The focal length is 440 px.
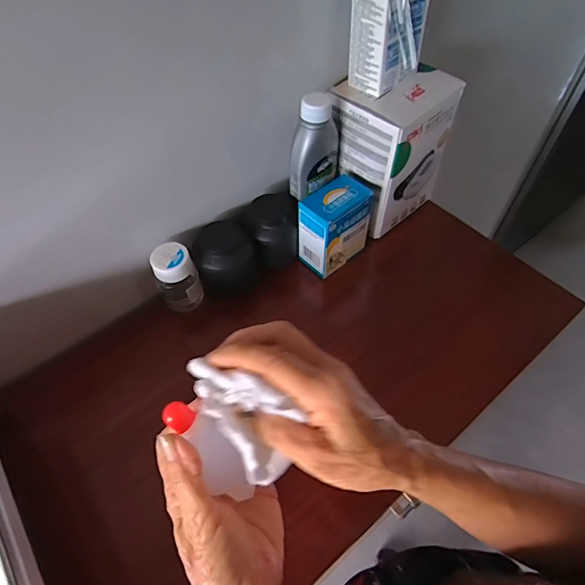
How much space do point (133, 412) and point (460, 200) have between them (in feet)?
4.339

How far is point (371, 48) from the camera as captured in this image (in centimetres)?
41.7

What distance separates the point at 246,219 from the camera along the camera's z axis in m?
0.479

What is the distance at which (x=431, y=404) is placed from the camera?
24.90 inches

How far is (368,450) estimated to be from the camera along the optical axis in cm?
25.0

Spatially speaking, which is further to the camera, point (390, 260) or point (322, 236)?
point (390, 260)

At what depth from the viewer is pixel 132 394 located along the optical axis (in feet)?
1.632

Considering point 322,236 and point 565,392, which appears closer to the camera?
point 322,236

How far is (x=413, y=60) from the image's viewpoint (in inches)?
17.45

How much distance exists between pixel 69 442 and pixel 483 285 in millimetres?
492

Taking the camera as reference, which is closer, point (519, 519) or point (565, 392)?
point (519, 519)

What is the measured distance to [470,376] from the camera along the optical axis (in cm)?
59.2

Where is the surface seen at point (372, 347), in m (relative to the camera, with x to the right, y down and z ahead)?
(0.120, 0.083, 0.660)

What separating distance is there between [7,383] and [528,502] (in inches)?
17.75

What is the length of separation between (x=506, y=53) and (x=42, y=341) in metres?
1.269

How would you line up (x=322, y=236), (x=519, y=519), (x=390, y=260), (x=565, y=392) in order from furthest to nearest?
(x=565, y=392)
(x=390, y=260)
(x=322, y=236)
(x=519, y=519)

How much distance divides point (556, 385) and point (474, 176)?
71.2 cm

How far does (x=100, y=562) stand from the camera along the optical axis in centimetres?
40.3

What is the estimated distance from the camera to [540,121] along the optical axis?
1066 millimetres

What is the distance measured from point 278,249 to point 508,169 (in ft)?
3.454

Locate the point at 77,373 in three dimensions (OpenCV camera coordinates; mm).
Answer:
(-229, 86, 467)

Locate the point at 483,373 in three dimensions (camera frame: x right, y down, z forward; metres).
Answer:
(0.251, 0.107, 0.579)

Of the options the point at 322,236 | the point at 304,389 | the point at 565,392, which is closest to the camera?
the point at 304,389
